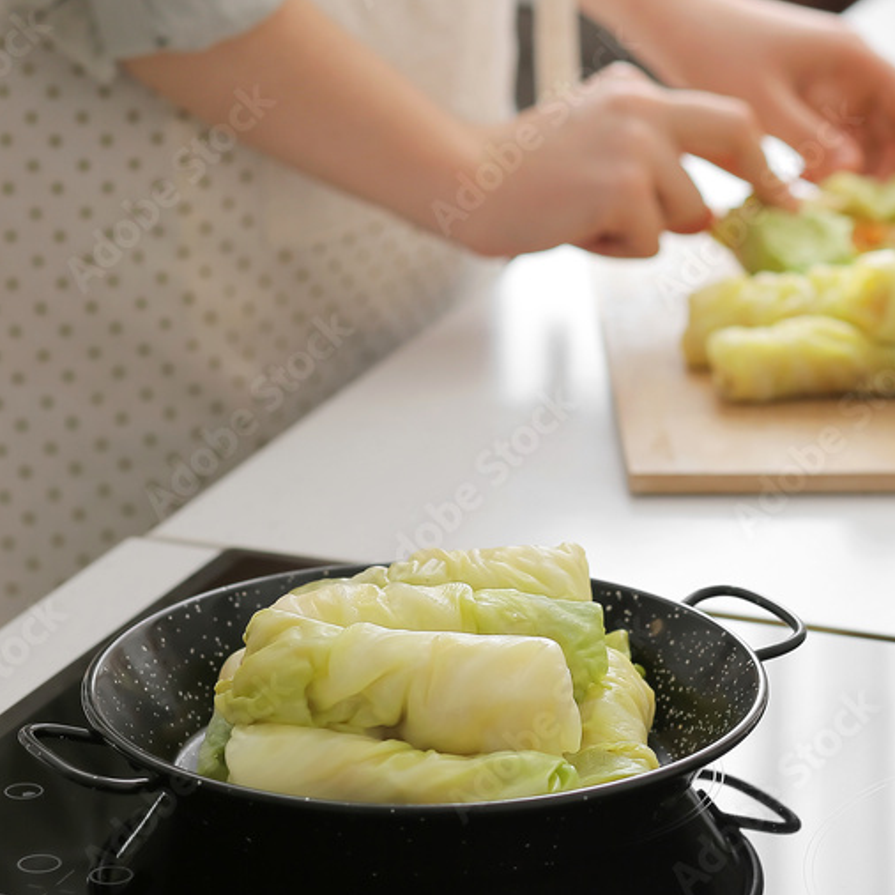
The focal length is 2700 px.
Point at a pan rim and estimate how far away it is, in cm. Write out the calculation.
Position in the image: (460, 812)
Opposite edges: (84, 711), (747, 733)
Size in the image = √((747 - 84)² + (733 - 711)²) = 663 px
Actual size ≈ 20.4 cm
Distance from the camera = focal length · actual size / size in the image = 2700 · 20.4 / 663 = 83.1 cm
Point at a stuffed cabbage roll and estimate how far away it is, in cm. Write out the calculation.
Position in the image: (409, 687)
Opposite edges: (221, 680), (575, 704)
Size in the image = √((575 - 221)² + (704 - 680)²) = 355 px
Actual size ≈ 11.1 cm
Distance from the camera = focal length · actual size / size in the image = 2700 · 11.1 / 355 = 84.4 cm
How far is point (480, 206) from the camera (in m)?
1.219
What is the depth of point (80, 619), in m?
1.005
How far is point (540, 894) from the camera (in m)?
0.838
